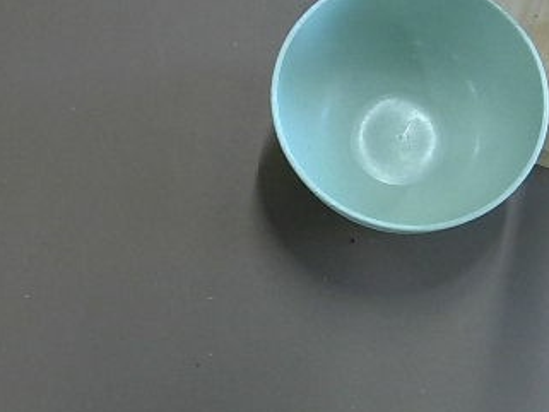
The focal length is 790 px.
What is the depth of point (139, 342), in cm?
40.6
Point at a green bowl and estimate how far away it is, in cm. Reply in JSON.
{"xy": [411, 96], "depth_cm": 42.9}
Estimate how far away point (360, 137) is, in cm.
42.5
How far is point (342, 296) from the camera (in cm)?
41.6
